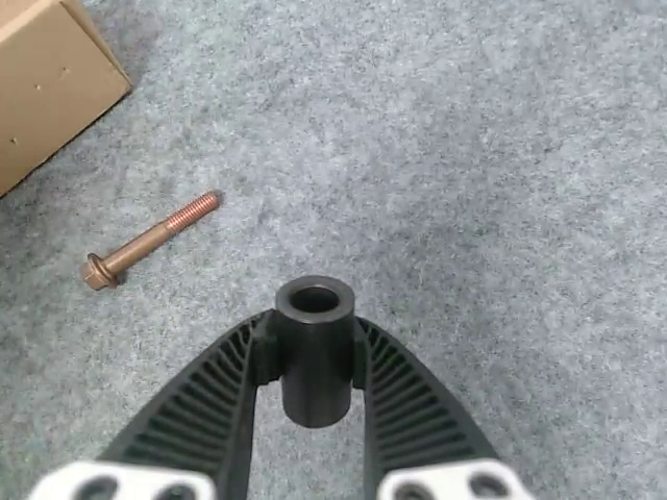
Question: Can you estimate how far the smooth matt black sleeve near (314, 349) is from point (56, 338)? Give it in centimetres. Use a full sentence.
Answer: The smooth matt black sleeve near (314, 349) lies at a distance from point (56, 338) of about 18.3cm.

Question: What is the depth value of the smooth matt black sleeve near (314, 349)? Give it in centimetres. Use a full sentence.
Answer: Looking through the camera, the smooth matt black sleeve near (314, 349) is about 11.7cm away.

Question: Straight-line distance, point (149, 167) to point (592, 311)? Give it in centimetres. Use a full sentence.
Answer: Point (149, 167) and point (592, 311) sit about 23.7cm from each other.

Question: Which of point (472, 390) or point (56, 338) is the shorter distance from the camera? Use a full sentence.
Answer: Comparing point (472, 390) and point (56, 338), the smaller distance from the camera belongs to point (472, 390).

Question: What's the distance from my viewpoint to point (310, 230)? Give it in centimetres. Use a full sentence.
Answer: The distance from the camera to point (310, 230) is 23.9cm.

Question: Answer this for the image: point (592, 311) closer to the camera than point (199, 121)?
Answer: yes

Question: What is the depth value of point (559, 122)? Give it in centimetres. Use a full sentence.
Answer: The image puts point (559, 122) at a depth of 24.1cm.

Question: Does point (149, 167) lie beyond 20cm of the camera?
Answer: yes

